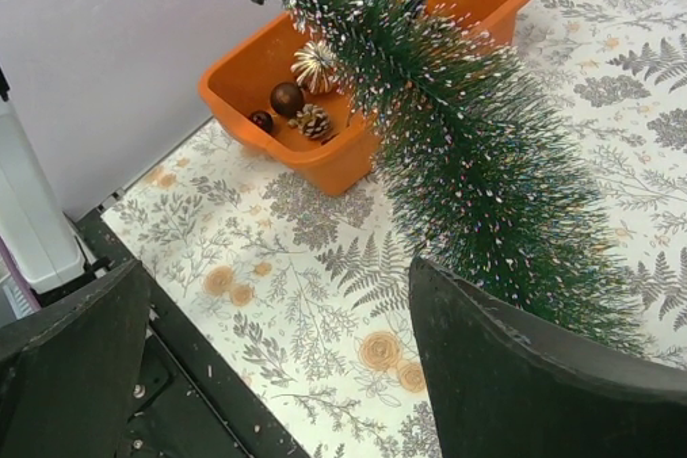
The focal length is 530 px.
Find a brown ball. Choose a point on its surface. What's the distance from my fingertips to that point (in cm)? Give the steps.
Where the fingertips would meet: at (275, 275), depth ~ 14.9 cm
Brown ball: at (286, 98), depth ~ 73.2 cm
Ahead = object depth - fingertip depth = 73.2 - 14.9 = 58.3 cm
Right of the fingertips ~ 0.8 cm
Down from the fingertips ~ -16.8 cm
Straight-line distance = sqrt(ahead**2 + right**2 + down**2) = sqrt(58.3**2 + 0.8**2 + (-16.8)**2) = 60.7 cm
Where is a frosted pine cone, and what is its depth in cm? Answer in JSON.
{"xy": [313, 65], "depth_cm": 72.2}
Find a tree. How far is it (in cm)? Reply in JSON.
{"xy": [491, 190], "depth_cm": 24.2}
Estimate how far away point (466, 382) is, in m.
0.10
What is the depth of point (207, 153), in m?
0.79
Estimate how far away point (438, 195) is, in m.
0.25
